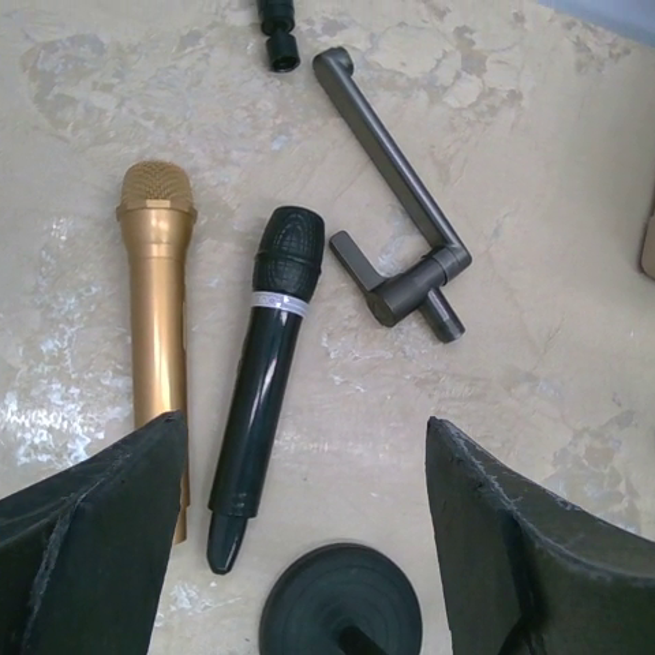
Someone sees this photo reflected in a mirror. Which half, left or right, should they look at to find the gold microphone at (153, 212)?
right
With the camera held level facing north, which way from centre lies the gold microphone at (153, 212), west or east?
west
